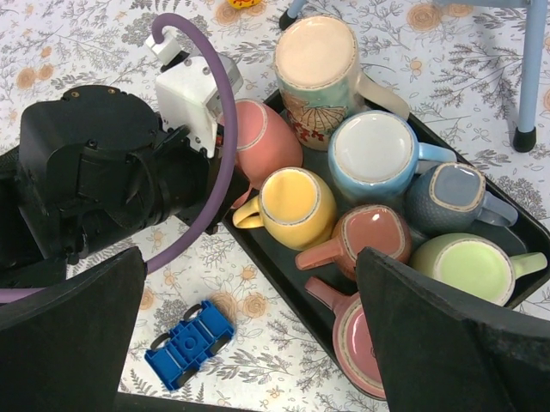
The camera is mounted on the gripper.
- How far do you reckon pixel column 510, row 325 is from the black tray at column 535, row 227 (meters)?
- 0.363 m
- Find the distance between pixel column 4, row 329 and the camera. I need it in meters.
- 0.066 m
- Please tell me the depth of pixel column 263, row 88 as seen from the camera. I need it in meters.
- 0.493 m
- Which has the lower depth value, pixel column 510, row 325 or pixel column 255, row 119?
- pixel column 510, row 325
- Give me the range from the camera to the black tray at column 535, row 227. I need it in meters.
- 0.371 m
- Find the depth of pixel column 127, row 51. I need it in meters.
- 0.557 m
- How far off is pixel column 191, row 299 from whoever took this picture (meters)?
- 0.452 m
- Quick one: depth of pixel column 339, row 244 (meters)?
- 0.336 m
